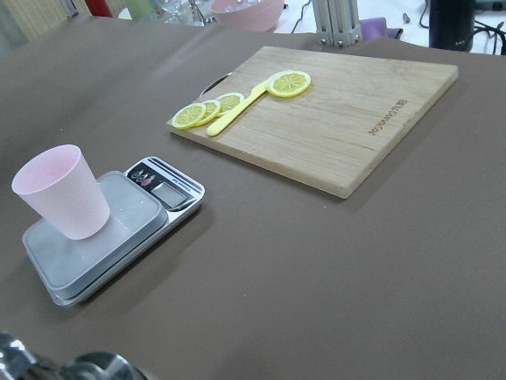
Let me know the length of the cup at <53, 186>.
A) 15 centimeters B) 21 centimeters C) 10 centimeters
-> C
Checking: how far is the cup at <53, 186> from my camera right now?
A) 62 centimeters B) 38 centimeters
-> B
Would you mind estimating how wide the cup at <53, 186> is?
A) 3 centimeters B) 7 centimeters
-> B
